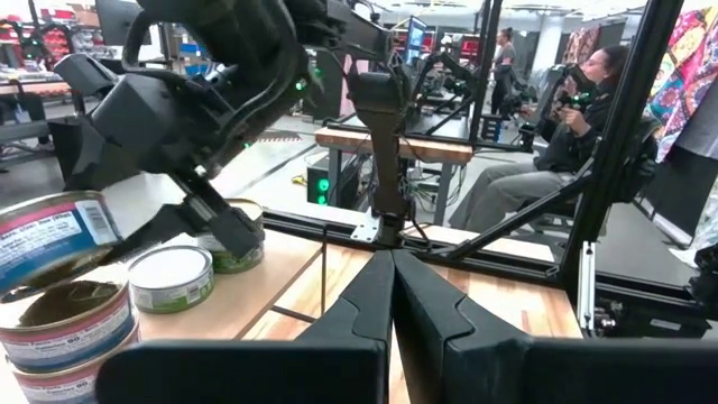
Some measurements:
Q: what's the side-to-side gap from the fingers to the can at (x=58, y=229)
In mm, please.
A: left 190 mm
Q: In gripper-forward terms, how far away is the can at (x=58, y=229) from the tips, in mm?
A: 99 mm
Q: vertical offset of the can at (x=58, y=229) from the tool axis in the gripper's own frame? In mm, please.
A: down 31 mm
